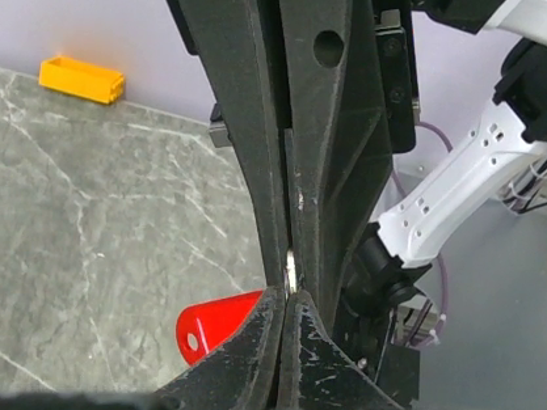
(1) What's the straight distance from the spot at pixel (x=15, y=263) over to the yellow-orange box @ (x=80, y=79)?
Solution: Roughly 29.5 centimetres.
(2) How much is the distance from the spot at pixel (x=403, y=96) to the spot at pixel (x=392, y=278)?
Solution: Roughly 44.4 centimetres.
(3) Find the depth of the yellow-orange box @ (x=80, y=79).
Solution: Roughly 82.8 centimetres.
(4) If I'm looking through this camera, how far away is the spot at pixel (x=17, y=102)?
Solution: Roughly 81.5 centimetres.
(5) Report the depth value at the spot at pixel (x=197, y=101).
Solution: Roughly 88.9 centimetres.
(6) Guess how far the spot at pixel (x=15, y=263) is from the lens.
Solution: Roughly 66.6 centimetres.
